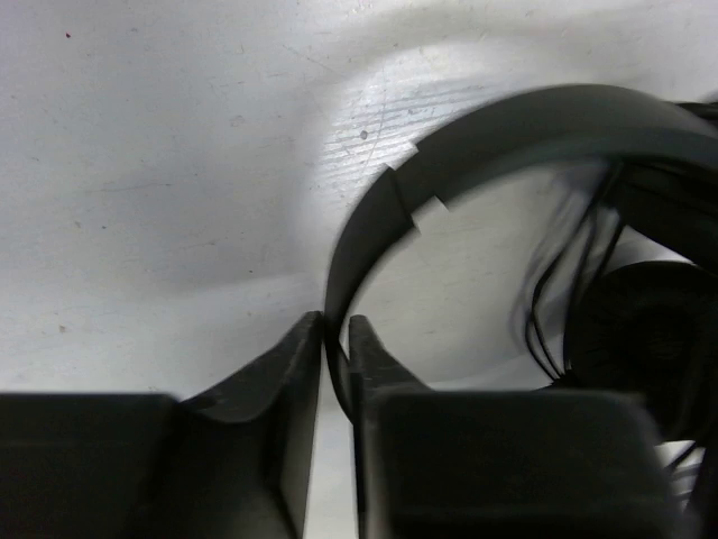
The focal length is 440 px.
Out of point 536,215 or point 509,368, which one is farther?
point 509,368

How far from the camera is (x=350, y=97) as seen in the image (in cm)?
14.0

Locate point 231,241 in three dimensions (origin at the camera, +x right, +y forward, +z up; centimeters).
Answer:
(-4.3, 15.9, 1.1)

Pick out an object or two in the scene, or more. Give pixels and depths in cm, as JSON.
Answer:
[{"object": "headphones", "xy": [539, 124], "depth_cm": 9.6}]

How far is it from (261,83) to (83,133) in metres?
0.055

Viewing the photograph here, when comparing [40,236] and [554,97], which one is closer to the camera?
[554,97]

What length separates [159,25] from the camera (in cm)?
12.0

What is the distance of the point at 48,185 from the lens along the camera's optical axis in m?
0.137

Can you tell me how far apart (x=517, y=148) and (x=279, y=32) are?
7.8 cm

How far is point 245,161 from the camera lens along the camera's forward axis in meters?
0.145

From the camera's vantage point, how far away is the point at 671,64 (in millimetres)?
154

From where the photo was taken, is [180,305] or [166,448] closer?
[166,448]

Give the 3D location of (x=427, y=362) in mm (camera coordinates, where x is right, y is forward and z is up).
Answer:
(37, 213, -43)

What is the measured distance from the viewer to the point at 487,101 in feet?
0.488

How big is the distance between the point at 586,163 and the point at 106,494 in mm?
186

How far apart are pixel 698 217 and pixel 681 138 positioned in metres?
0.044

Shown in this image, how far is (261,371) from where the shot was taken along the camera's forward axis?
9.4cm

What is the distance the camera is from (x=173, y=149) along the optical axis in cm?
13.8
